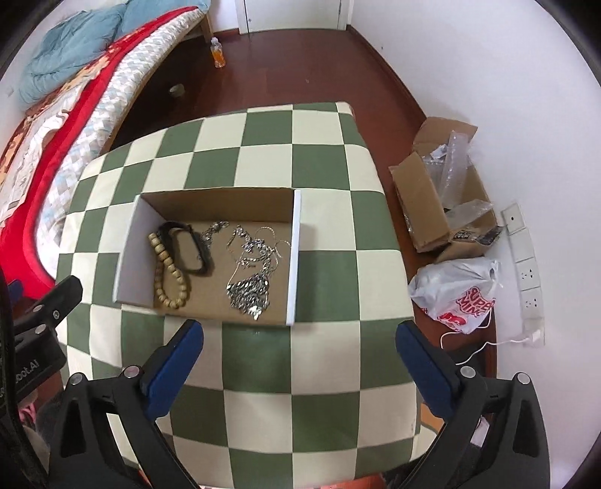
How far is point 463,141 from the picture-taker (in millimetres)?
565

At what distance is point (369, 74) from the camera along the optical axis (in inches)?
41.55

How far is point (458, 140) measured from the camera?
22.25 inches

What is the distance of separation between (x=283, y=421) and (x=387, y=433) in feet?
0.421

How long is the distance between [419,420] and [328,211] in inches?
11.62

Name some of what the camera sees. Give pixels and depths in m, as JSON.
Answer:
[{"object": "white plastic bag", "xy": [458, 290], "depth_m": 0.538}, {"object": "open carton", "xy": [425, 202], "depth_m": 0.608}]

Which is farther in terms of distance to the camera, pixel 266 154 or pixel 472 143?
pixel 472 143

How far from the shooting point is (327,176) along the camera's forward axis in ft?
0.962

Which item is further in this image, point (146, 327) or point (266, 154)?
point (266, 154)

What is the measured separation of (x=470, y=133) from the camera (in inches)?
21.27

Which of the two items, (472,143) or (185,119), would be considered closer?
(472,143)

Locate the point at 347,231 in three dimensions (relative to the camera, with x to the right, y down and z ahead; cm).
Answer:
(5.9, -3.0, 27.2)

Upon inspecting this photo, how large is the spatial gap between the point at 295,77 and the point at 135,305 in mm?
1341

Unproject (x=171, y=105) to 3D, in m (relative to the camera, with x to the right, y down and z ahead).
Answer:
(-0.721, -0.859, 0.968)

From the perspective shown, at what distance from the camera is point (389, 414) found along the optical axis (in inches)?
8.31

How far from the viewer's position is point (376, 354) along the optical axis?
0.233m

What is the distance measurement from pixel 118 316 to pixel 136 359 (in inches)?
2.56

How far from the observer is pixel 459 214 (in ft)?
2.078
